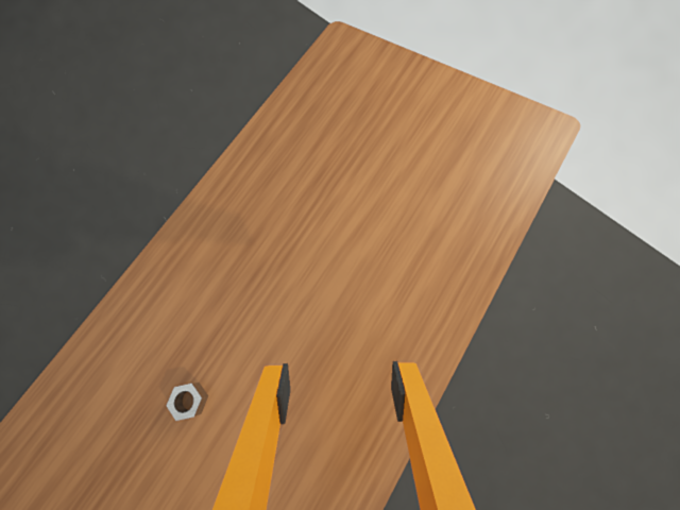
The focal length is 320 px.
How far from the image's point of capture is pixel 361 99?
0.889ft

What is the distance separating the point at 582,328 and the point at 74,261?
1.186 feet

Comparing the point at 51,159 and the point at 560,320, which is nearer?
the point at 560,320

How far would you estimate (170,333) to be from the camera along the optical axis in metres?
0.22

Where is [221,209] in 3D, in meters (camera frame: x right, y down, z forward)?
(-0.091, -0.035, 0.249)

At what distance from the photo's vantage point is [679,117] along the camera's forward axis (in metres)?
1.16

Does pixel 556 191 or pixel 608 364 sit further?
pixel 556 191

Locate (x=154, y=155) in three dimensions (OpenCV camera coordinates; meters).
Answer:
(-0.155, -0.083, 0.270)

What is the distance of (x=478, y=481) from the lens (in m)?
0.19

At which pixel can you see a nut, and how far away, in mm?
(179, 405), 204 mm

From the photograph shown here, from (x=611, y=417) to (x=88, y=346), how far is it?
338 millimetres

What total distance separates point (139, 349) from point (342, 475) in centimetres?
15.6

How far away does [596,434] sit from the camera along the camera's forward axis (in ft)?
0.62

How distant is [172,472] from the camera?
19.8cm

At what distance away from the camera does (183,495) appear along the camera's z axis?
194mm

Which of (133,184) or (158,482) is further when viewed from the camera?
(133,184)

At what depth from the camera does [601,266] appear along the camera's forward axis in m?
0.22

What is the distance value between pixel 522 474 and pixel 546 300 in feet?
0.35
